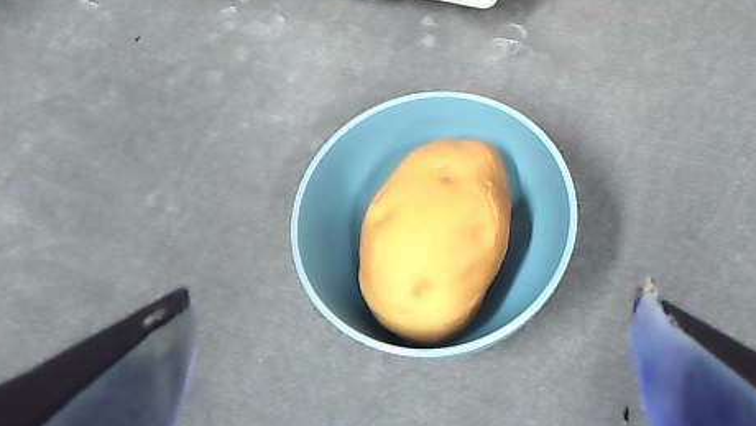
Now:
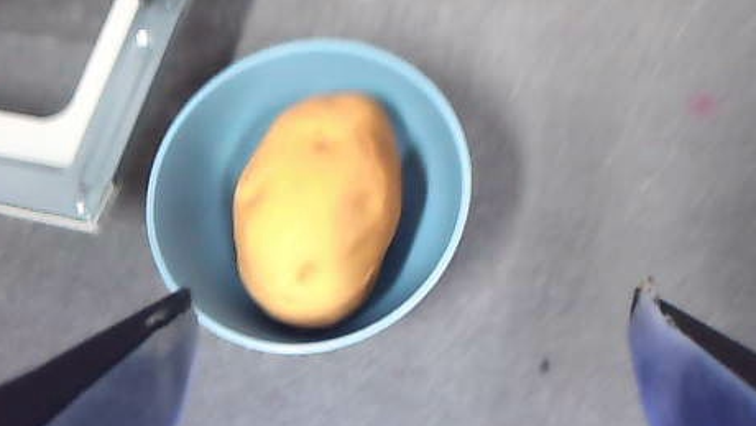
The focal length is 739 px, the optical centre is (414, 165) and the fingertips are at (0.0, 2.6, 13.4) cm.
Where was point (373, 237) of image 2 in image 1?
[483, 266]
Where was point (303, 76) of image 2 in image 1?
[433, 121]
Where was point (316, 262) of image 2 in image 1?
[431, 280]
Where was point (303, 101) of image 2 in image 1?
[432, 141]
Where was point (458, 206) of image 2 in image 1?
[563, 247]
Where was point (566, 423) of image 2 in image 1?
out of view
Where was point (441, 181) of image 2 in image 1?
[546, 226]
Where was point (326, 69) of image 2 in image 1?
[454, 117]
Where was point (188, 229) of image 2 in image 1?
[321, 241]
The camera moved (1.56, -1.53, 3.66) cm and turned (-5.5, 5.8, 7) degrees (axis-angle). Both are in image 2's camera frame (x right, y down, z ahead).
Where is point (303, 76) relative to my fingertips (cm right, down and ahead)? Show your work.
In image 1: (433, 121)
Lens distortion: small
Corrected for the turn = (433, 121) rotated by (5.5, -5.8, -7) degrees = (348, 52)
Shift in x = 348 − 303 = 45 px
Pixels from centre = 348 − 414 = -66 px
Depth = (focal length × move right − pixels from centre × move ahead) / shift = (739 × 1.56 − (-66) × 3.66) / 45 = (1152.84 − (-241.56)) / 45 = 1394.4 / 45 = 31.0 cm
Right of the camera = (x − centre x) × depth / focal length = (303 − 414) × 31.0 / 739 = -4.7 cm
Down from the camera = (y − centre y) × depth / focal length = (76 − 165) × 31.0 / 739 = -3.7 cm
From the fingertips = (right, down, depth) − fingertips = (-4.7, -3.7, 31.0) − (0.0, 2.6, 13.4) = (-4.7, -6.3, 17.6) cm
If I closed now, would that point be between the fingertips? no
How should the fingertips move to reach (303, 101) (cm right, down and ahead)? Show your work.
In image 1: (432, 141)
Lens distortion: small
Corrected for the turn = (432, 141) rotated by (5.5, -5.8, -7) degrees = (350, 72)
Shift in x = 350 − 303 = 47 px
Pixels from centre = 350 − 414 = -64 px
Depth = (focal length × move right − pixels from centre × move ahead) / shift = (739 × 1.56 − (-64) × 3.66) / 47 = (1152.84 − (-234.24)) / 47 = 1387.08 / 47 = 29.5 cm
Right of the camera = (x − centre x) × depth / focal length = (303 − 414) × 29.5 / 739 = -4.4 cm
Down from the camera = (y − centre y) × depth / focal length = (101 − 165) × 29.5 / 739 = -2.6 cm
From the fingertips = (right, down, depth) − fingertips = (-4.4, -2.6, 29.5) − (0.0, 2.6, 13.4) = (-4.4, -5.2, 16.1) cm
If I closed now, would that point be between the fingertips? no
